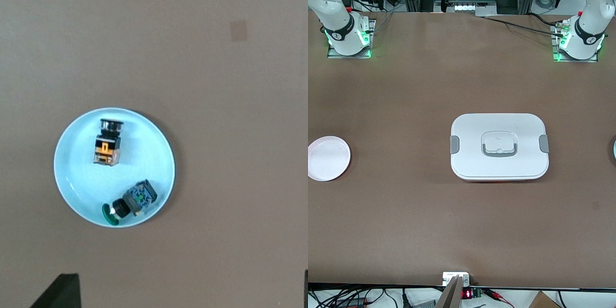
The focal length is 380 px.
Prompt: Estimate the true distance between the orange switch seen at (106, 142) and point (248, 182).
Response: 22.1 cm

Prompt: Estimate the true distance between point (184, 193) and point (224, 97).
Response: 16.2 cm

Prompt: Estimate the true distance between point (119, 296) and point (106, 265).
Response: 5.8 cm

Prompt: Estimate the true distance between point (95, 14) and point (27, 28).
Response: 10.7 cm

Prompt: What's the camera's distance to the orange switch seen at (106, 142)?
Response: 56.7 cm

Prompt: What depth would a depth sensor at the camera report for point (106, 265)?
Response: 64.6 cm

